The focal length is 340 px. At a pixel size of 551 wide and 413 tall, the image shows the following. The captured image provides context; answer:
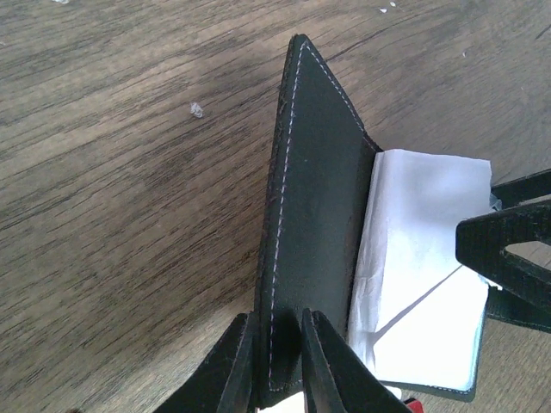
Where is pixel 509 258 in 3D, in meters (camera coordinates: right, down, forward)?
(0.074, 0.016, 0.107)

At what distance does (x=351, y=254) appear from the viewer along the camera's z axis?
0.467ft

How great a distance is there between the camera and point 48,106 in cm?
12.3

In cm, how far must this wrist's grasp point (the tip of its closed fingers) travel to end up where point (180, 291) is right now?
5.1

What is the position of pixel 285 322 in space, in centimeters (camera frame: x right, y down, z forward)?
(0.2, 3.1, 9.2)

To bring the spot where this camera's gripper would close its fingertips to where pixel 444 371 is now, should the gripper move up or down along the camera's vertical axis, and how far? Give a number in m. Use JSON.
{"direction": "down", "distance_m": 0.036}

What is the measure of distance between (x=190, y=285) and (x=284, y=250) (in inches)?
2.22

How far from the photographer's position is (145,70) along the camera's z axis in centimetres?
13.6

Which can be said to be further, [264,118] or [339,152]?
[264,118]

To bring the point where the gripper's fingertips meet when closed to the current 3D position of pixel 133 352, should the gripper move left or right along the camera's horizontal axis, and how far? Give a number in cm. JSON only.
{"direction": "left", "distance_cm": 5.3}

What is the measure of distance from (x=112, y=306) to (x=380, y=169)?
4.86 inches

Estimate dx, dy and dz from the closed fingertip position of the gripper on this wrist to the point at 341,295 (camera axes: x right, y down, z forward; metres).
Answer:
(0.024, -0.001, 0.038)

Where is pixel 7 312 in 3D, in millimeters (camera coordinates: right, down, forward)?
(-90, 34, 111)

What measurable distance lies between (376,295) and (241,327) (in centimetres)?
7.8

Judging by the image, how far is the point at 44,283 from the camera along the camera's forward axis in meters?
0.115

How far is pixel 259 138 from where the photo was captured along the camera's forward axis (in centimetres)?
14.8

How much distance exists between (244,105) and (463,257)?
10.6cm

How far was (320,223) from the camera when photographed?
11.2 centimetres

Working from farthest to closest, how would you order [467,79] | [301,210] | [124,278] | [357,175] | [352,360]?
[467,79] > [357,175] > [124,278] > [301,210] > [352,360]

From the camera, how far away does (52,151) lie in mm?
121

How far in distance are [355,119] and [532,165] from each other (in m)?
0.139

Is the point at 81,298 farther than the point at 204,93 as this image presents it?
No

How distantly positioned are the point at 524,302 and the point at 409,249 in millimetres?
76

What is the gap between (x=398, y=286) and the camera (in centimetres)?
14.2

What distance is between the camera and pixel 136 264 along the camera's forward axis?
125mm

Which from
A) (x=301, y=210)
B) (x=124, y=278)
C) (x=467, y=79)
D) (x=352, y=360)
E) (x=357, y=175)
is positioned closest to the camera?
(x=352, y=360)
